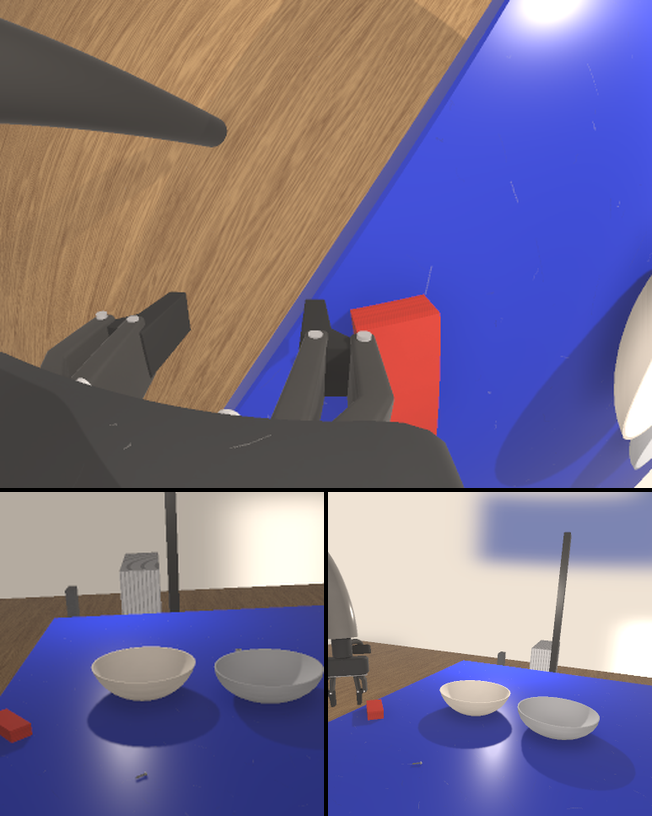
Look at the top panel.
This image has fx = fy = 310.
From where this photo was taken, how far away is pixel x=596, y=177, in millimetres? Approx. 136 mm
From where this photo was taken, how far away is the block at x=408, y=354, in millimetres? Approx. 129 mm
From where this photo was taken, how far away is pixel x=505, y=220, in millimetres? Approx. 138 mm
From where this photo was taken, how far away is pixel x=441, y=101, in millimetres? Approx. 124 mm
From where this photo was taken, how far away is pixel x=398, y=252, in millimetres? Approx. 138 mm
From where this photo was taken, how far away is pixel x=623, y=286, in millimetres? Approx. 159 mm
